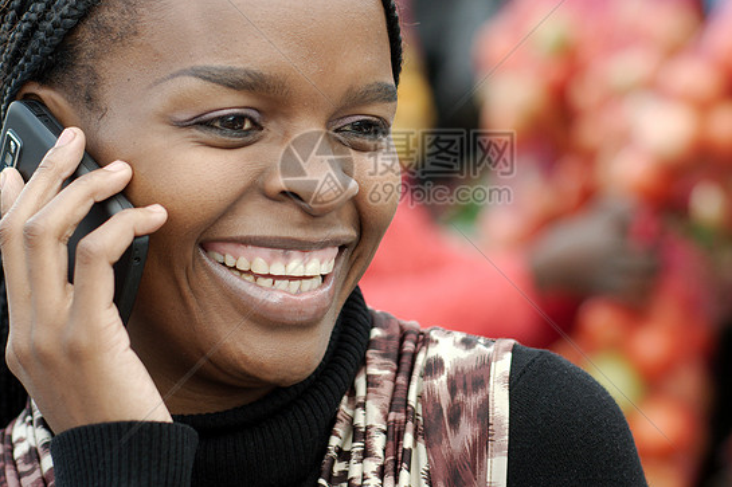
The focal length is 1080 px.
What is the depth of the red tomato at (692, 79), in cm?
253.7
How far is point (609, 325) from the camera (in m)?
2.822
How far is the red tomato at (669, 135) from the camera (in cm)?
255.3
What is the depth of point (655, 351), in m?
2.756
